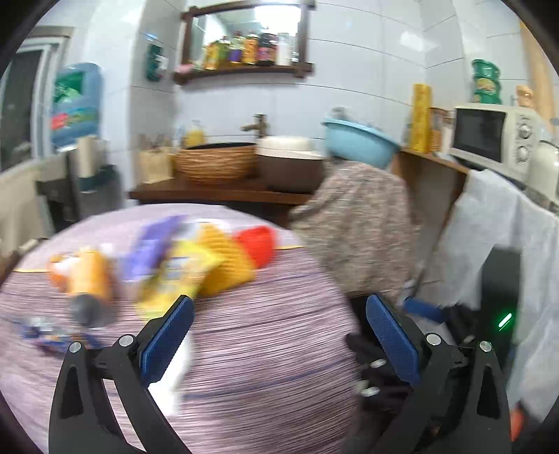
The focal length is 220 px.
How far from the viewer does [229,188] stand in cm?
75.0

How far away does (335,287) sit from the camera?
32.4 centimetres

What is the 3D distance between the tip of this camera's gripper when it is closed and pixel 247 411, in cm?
14.0

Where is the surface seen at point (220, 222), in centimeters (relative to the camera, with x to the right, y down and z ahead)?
(-14.3, -2.8, 49.6)

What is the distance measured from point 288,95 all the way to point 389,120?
570mm

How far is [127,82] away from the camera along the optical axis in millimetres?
574

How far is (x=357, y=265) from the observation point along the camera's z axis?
0.803 metres

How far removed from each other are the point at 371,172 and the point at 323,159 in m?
0.175

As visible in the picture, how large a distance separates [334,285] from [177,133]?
118.7 centimetres

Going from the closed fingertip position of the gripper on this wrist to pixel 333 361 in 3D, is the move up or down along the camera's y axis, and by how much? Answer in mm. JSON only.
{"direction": "down", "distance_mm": 111}

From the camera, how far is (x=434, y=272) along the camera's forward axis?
588 mm

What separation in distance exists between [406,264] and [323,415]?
0.827 metres

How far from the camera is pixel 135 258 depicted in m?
0.250

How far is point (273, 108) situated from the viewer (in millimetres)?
986

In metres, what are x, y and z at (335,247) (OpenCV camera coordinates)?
(0.205, 0.049, 0.788)

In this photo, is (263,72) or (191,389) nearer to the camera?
(191,389)

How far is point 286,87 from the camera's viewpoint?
92.7cm

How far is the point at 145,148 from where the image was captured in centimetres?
83.2

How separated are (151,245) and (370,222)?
69.8cm

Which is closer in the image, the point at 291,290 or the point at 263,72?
the point at 291,290

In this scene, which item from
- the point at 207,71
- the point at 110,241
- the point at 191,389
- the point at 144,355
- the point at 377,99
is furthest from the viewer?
the point at 377,99

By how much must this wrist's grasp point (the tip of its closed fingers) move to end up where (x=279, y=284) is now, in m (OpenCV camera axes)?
(-0.001, 0.043, 0.197)

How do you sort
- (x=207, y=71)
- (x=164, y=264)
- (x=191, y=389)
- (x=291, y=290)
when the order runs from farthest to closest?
1. (x=207, y=71)
2. (x=291, y=290)
3. (x=164, y=264)
4. (x=191, y=389)

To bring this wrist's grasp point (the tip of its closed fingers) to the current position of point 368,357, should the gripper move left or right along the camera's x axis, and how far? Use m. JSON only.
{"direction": "right", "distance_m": 0.075}

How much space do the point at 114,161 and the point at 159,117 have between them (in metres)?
0.334

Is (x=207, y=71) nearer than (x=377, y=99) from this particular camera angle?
Yes

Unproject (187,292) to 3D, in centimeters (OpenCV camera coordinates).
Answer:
(-11.3, 7.0, 23.8)
